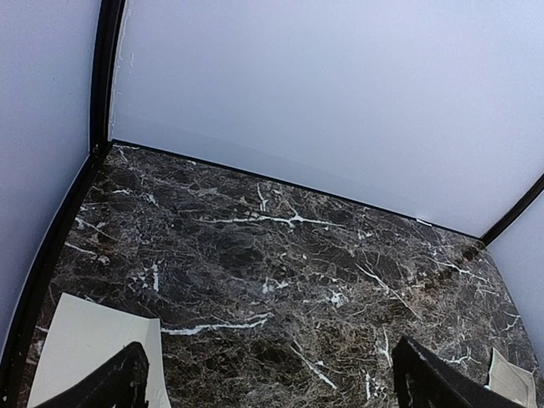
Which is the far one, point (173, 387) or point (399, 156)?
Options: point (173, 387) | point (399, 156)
point (399, 156)
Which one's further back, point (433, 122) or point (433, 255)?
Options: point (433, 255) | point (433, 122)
point (433, 255)
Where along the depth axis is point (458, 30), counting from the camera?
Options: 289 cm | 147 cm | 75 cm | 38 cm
38 cm
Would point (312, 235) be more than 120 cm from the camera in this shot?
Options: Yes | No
No
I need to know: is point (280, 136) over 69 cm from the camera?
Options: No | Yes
No
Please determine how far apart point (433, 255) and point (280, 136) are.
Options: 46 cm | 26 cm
46 cm
